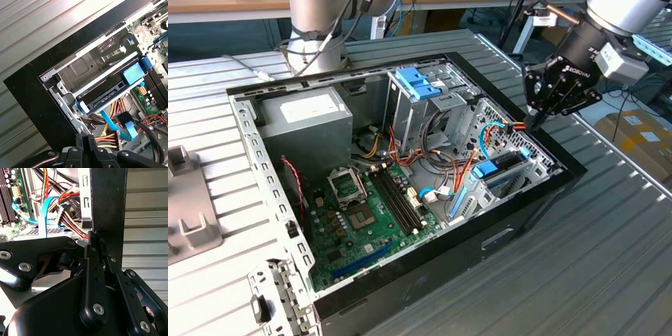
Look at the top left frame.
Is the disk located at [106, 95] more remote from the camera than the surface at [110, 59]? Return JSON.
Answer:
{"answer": false}
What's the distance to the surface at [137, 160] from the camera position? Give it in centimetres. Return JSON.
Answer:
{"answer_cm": 9.9}
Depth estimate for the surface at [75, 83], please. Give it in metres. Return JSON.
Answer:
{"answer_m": 0.337}
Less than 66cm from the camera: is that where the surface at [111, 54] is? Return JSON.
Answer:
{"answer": true}
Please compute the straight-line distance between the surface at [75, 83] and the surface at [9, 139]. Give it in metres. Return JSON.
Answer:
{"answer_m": 0.208}
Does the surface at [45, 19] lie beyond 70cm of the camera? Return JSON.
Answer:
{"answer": false}
